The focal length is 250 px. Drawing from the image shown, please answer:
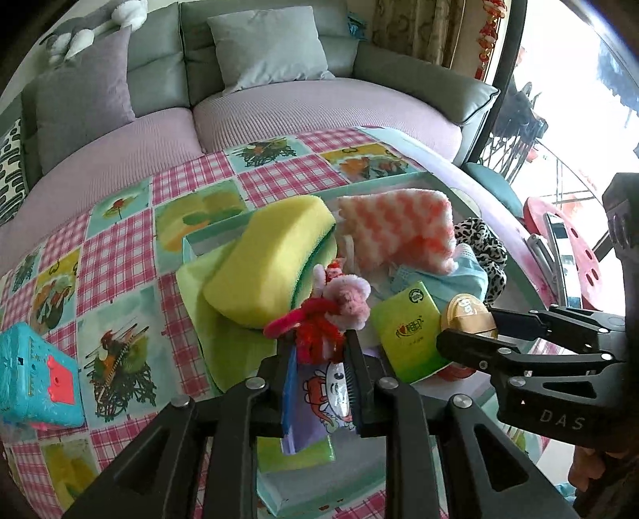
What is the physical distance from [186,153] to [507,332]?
0.544 meters

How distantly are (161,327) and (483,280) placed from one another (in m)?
0.274

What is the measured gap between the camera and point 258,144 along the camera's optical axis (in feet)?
1.150

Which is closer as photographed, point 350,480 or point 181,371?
point 350,480

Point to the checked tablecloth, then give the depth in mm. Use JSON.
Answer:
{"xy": [120, 256], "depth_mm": 214}

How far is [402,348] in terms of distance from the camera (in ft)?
0.496

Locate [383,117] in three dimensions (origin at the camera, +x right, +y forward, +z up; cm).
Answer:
(16.1, 50.0, 38.9)

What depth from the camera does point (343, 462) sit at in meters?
0.131

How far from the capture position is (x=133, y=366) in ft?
0.504

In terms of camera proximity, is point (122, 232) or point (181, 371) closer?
point (181, 371)

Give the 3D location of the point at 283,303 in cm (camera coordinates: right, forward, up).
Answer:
(-2.0, 13.9, -1.6)

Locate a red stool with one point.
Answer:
(582, 257)

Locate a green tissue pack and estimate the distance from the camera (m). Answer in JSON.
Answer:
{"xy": [411, 331], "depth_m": 0.153}

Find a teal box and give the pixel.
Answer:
(36,379)

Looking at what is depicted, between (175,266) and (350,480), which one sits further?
(175,266)

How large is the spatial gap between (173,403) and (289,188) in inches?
10.56

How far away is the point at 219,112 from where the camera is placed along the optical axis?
490 millimetres

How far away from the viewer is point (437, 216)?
16.2 cm

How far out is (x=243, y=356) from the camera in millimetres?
151

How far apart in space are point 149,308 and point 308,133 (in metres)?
0.366

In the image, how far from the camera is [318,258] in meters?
0.169

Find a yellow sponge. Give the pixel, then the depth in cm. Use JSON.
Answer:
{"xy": [268, 260], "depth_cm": 14.2}
